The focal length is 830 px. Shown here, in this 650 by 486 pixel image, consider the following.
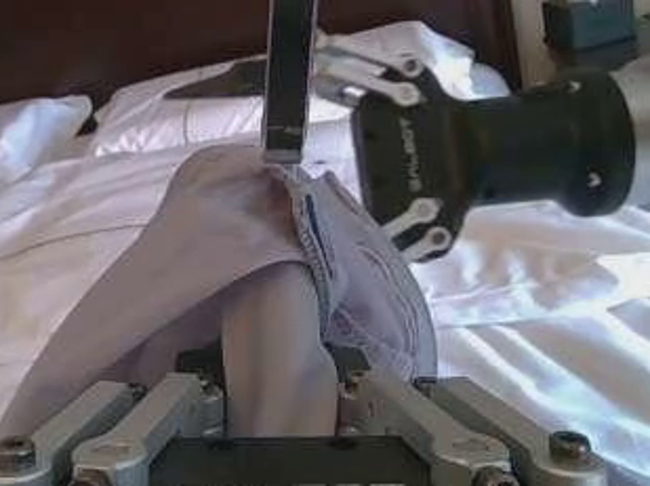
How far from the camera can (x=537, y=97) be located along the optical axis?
389mm

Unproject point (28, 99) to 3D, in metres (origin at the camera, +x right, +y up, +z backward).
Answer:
(-0.684, 0.329, -1.832)

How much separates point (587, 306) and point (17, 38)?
58.25 inches

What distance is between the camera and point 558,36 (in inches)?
64.51

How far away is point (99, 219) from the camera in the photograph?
3.491 ft

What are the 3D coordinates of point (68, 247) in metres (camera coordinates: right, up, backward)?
(-0.322, -0.006, -1.015)

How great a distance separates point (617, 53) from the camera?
1.56 meters

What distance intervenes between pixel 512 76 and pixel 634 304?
1132 millimetres

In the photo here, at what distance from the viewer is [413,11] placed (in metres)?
1.78

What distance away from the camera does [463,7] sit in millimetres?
1774

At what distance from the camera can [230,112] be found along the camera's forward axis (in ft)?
4.69

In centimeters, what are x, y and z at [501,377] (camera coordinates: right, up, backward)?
(14.7, -11.3, -73.9)

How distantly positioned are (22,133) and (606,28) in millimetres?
1169

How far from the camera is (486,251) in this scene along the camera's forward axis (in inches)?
34.69

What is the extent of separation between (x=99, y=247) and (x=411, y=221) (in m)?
0.70

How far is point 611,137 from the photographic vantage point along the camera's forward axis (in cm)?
37.5
